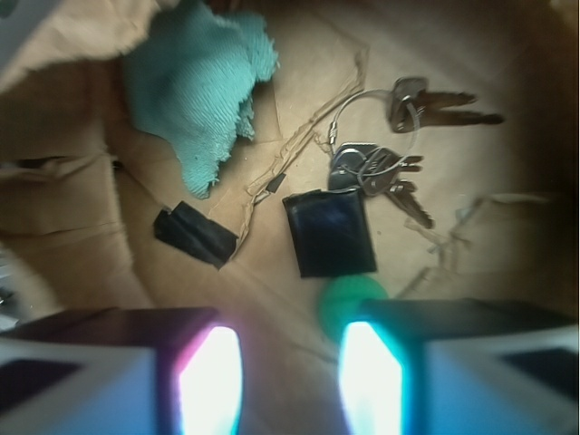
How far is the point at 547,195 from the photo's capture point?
15.6 cm

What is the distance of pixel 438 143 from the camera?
6.70 inches

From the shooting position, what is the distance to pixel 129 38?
3.57 inches

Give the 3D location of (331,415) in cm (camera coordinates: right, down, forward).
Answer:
(3.5, 12.3, 18.4)

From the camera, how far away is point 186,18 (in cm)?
12.5

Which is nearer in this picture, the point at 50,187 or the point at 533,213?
the point at 50,187

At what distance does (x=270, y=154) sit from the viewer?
183mm

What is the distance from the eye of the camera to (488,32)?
0.149m

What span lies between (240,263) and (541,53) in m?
0.203

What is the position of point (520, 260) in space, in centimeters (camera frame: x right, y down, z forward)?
(14.1, 2.2, 16.2)

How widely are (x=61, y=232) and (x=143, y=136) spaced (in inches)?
3.92

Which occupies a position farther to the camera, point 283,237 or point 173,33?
point 283,237

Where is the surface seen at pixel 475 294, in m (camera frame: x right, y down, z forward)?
(0.117, 0.042, 0.168)

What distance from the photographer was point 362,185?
17.7cm

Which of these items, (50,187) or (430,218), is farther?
(430,218)

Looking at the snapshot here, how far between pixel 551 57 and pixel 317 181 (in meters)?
0.139

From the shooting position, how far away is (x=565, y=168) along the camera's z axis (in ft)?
0.494

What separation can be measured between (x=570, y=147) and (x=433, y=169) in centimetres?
7.6

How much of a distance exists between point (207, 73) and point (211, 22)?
28mm

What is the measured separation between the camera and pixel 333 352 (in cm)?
18.3

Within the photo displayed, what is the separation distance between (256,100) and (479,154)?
0.444 ft
